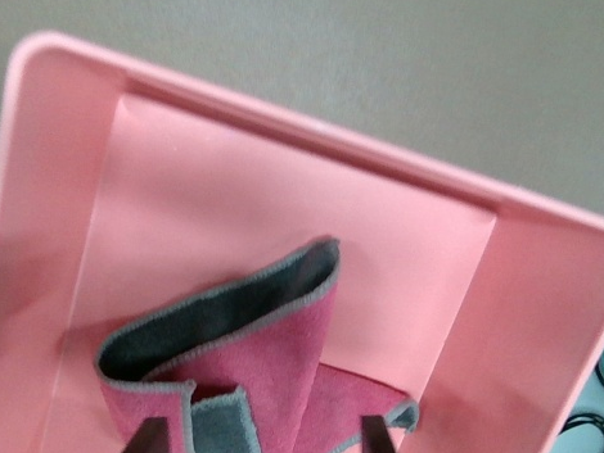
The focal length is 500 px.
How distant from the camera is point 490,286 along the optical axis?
11.09 inches

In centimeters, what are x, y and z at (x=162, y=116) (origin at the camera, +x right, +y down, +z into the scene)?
(-7.2, -5.7, 25.9)

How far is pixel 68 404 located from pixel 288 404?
0.133m

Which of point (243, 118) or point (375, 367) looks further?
point (375, 367)

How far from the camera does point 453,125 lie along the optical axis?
0.910 ft

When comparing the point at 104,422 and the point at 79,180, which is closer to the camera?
the point at 79,180

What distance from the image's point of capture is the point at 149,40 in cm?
25.0

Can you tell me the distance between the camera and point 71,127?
8.17 inches

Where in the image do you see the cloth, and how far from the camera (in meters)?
(270, 357), 0.269 meters

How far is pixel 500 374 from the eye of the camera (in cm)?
25.5

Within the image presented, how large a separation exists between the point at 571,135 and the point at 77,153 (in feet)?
0.861

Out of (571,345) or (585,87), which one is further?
(585,87)

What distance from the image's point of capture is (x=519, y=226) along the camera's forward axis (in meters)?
0.273

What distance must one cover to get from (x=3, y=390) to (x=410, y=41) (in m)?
0.259

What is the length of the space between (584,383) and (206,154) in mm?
208

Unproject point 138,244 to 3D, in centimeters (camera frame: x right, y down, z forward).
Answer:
(-9.0, 1.0, 27.1)

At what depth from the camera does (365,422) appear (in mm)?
148

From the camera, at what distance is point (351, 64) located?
0.867 feet
